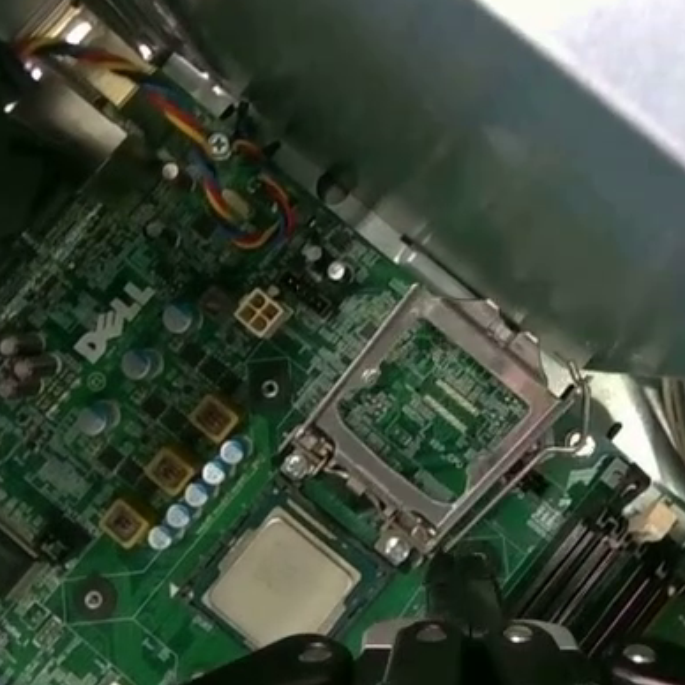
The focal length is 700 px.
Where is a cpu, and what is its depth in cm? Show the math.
Pixel: (279, 576)
Edges: (240, 633), (327, 539)
Span in the image = √((327 − 240)² + (633 − 539)²) = 128 px
Real span ≈ 3.5 cm
Distance from the camera = focal length × real span / span in the image = 700 × 3.5 / 128 = 19.1 cm
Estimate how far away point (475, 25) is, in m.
0.064
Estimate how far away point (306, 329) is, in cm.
19.9
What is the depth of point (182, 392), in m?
0.196
